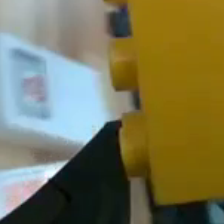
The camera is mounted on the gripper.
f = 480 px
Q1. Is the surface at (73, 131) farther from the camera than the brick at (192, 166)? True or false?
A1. True

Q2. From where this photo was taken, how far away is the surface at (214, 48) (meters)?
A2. Approx. 0.077 meters

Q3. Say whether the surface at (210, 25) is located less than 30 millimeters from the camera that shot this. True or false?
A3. False

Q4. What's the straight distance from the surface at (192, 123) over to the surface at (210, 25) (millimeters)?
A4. Approx. 16 millimeters

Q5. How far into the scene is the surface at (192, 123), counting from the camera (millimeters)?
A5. Approx. 78 millimeters

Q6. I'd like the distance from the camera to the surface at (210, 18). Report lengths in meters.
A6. Approx. 0.076 meters

